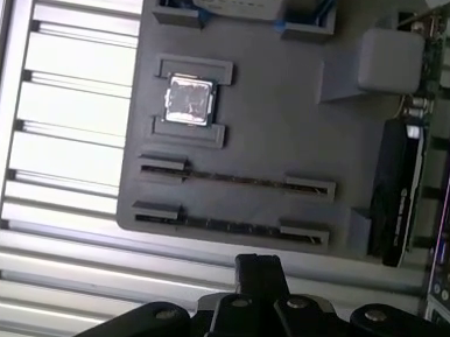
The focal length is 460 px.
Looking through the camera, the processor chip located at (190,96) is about 33.9 centimeters away.
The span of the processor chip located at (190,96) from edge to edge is 3.6 centimeters.
